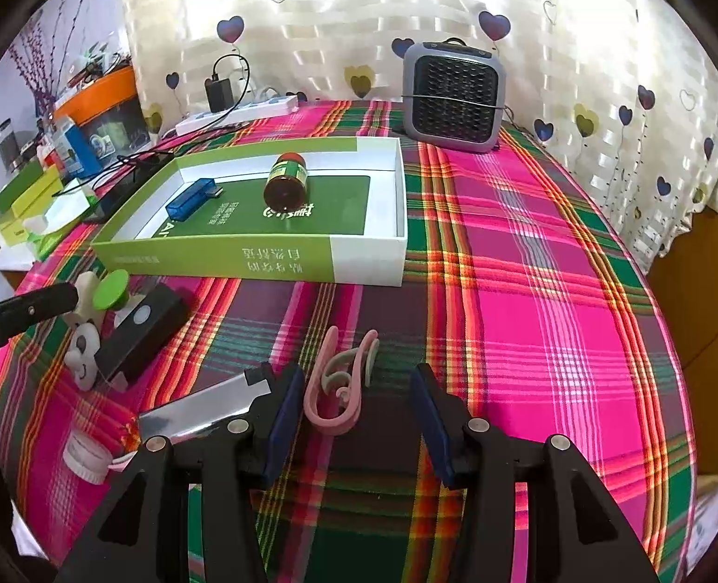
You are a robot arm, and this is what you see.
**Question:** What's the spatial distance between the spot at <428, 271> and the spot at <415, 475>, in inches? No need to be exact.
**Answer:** 4

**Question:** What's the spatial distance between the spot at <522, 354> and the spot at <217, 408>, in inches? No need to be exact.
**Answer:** 6

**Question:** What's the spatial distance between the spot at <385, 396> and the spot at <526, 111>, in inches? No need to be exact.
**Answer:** 23

